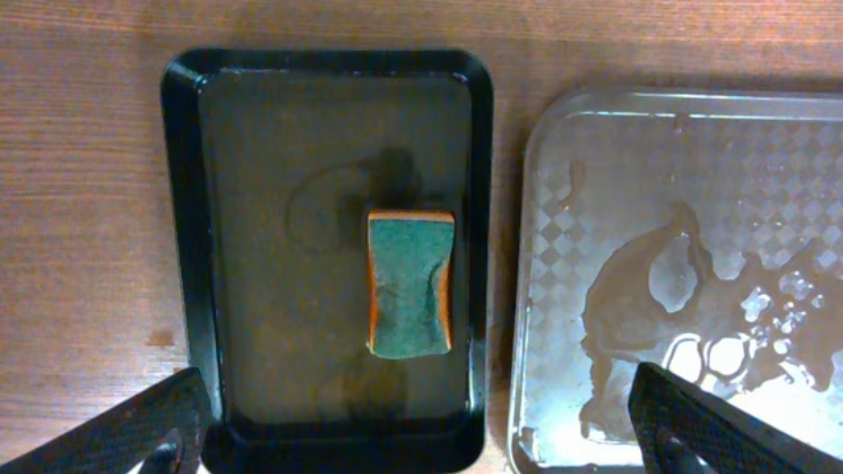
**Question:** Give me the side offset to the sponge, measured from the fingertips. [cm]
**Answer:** 0.8 centimeters to the left

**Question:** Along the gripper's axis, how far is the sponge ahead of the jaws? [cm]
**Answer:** 16.6 centimeters

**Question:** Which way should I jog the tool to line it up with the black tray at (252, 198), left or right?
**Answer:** left

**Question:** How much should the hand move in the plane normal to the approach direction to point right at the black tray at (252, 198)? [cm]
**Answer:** 11.5 centimeters to the left / 3.1 centimeters down

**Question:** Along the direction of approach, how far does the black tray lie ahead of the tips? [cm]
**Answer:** 20.0 centimeters

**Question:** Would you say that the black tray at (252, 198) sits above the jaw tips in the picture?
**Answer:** yes

